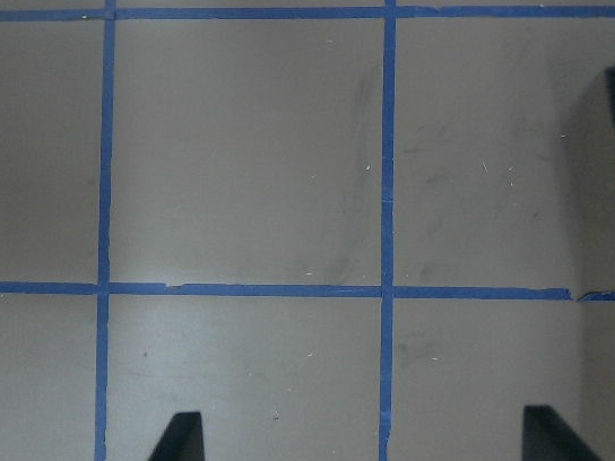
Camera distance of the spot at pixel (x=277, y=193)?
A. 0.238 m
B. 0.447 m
B
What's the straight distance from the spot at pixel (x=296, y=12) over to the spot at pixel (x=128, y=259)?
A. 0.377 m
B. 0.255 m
B
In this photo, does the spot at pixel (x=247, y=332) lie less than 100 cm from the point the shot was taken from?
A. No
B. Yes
B
